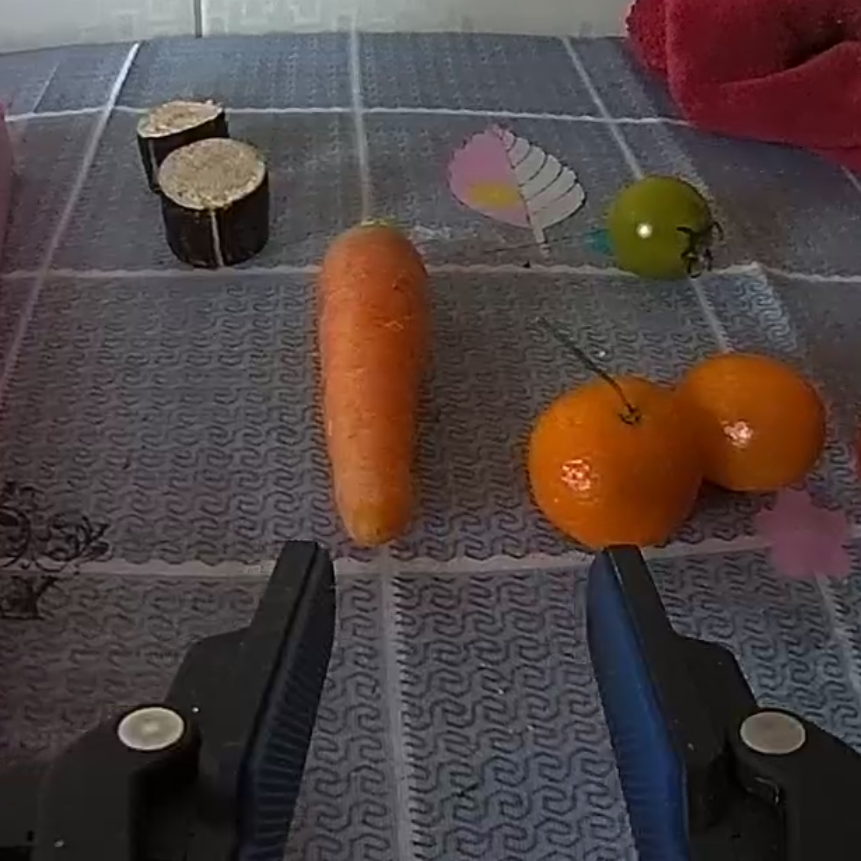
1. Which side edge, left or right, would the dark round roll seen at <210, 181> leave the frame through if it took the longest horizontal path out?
Right.
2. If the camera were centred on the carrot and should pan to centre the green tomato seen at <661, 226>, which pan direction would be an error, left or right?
Left.
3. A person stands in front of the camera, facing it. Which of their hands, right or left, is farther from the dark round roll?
Left.
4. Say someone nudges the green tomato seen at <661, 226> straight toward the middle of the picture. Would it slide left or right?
Left.
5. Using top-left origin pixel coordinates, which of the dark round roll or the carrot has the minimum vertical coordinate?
The dark round roll.
